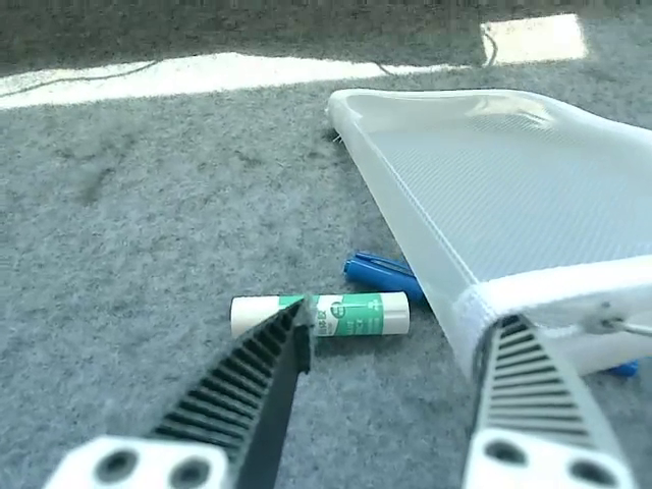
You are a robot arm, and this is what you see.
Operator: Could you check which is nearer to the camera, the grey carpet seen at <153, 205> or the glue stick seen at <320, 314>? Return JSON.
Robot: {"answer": "glue stick"}
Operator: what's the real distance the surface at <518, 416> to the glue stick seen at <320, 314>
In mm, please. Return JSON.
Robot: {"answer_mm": 143}
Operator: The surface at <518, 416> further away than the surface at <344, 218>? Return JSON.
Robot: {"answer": false}
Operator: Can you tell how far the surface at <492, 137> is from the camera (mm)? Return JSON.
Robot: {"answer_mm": 291}
